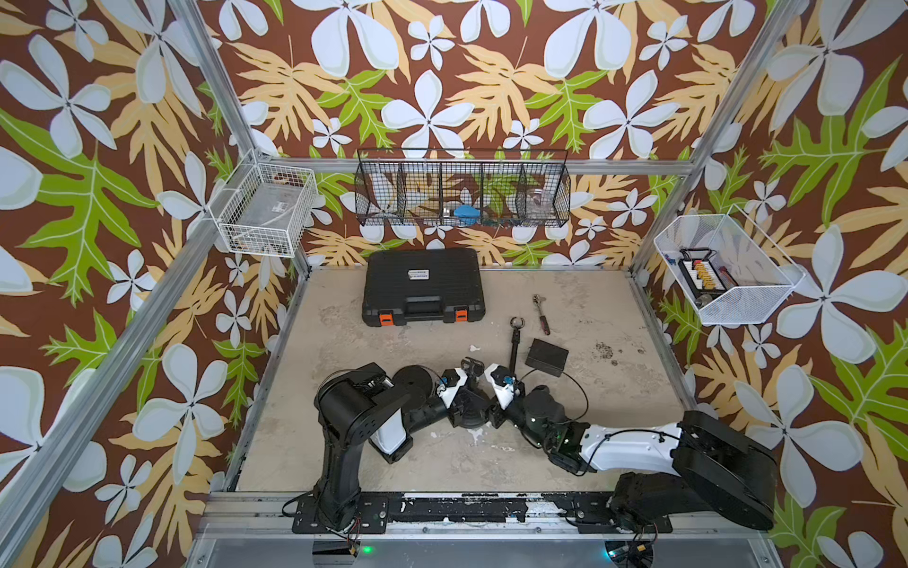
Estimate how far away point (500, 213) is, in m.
1.10
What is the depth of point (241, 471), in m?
0.82
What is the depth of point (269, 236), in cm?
78.1
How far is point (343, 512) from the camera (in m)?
0.66
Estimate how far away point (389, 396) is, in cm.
55.8
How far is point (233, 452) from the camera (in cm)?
87.8
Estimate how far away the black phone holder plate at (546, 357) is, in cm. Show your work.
Endpoints: (527, 350), (564, 364)
Physical size ≈ 10.5 cm
Apparent size = sqrt((564 - 527)^2 + (364 - 350)^2) = 40 px
Focal length ≈ 350 px
Distance from the camera = focal length * physical size / apparent size = 350 * 10.5 / 40 = 91.9 cm
